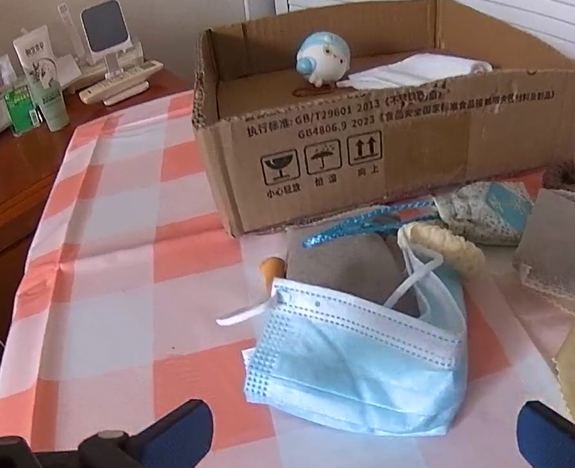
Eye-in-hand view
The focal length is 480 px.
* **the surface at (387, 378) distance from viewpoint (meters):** 0.17
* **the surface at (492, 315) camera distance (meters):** 0.21
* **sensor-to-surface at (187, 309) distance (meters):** 0.25
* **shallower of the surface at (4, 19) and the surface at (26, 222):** surface at (26, 222)
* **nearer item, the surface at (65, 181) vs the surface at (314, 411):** surface at (314, 411)
